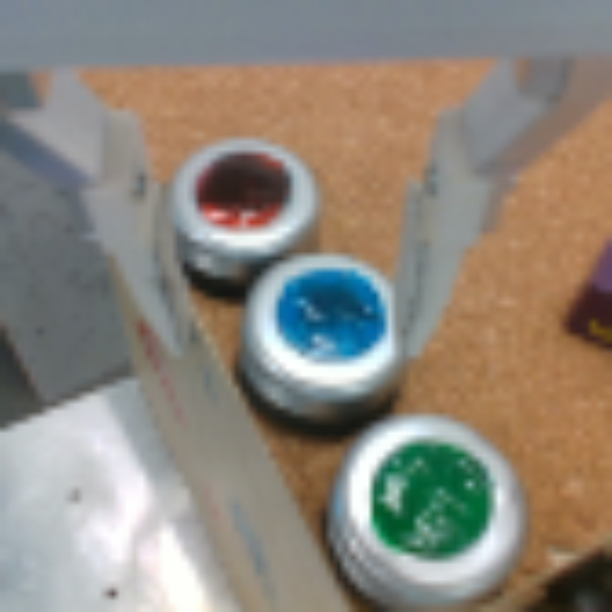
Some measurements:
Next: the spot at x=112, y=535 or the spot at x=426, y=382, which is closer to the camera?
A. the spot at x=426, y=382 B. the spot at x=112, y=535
A

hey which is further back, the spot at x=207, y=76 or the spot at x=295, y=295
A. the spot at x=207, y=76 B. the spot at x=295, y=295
A

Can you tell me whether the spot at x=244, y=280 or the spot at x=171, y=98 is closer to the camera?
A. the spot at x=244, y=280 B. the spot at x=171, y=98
A

